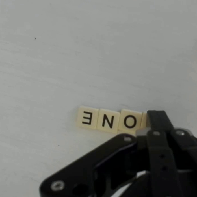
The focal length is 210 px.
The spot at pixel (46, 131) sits 203 mm from the camera.
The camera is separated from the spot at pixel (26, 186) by 219 mm.
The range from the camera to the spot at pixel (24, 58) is 196 mm.
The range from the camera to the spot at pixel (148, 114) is 159 mm.
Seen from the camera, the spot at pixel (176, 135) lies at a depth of 121 mm.
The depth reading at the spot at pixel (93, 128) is 190 mm.
